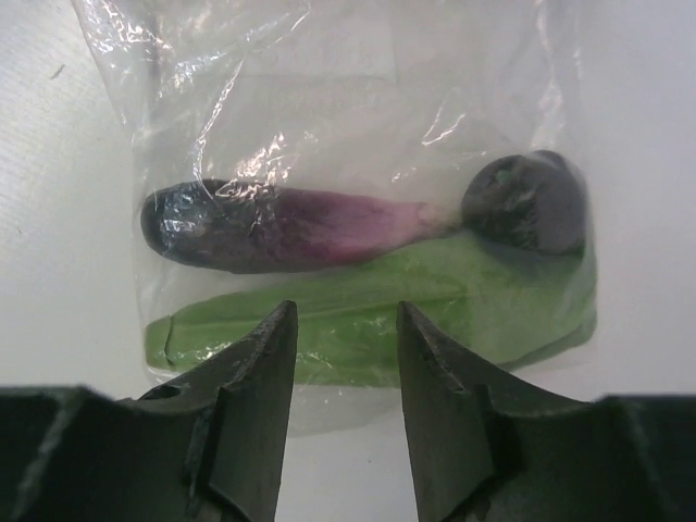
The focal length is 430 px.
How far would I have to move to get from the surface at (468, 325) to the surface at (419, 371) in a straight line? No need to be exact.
11 centimetres
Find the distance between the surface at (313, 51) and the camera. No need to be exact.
22 centimetres
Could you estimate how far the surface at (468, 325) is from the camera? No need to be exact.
20 centimetres
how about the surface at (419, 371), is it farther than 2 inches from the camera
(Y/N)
Y
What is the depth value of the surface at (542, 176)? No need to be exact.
21 centimetres
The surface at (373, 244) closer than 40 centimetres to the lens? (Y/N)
Y
